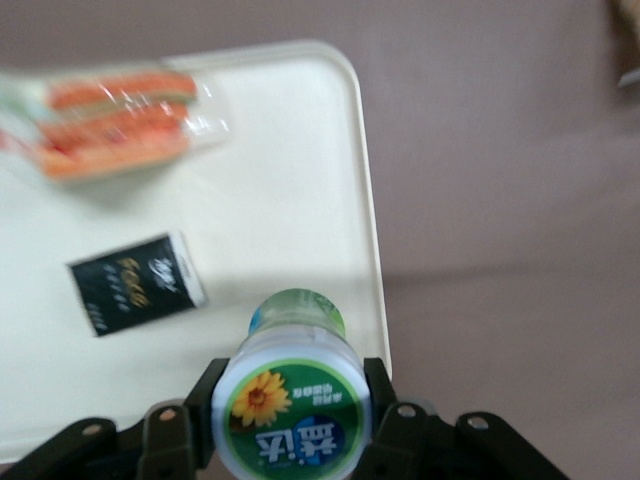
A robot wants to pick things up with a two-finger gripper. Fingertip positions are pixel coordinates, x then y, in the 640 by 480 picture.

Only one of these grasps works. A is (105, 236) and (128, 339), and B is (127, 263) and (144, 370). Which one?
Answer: A

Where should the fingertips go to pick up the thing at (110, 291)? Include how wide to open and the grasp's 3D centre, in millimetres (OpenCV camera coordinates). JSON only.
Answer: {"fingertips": [[128, 229], [164, 328]], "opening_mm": 75, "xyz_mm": [-127, 28, 273]}

